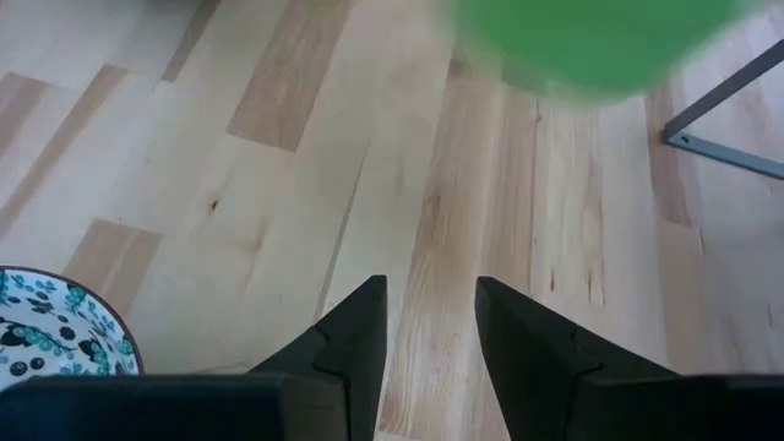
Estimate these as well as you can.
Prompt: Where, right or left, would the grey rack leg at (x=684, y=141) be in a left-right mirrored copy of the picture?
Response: left

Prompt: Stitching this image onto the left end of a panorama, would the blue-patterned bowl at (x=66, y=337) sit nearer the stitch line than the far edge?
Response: no

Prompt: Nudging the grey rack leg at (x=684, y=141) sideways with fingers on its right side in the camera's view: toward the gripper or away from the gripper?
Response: toward the gripper

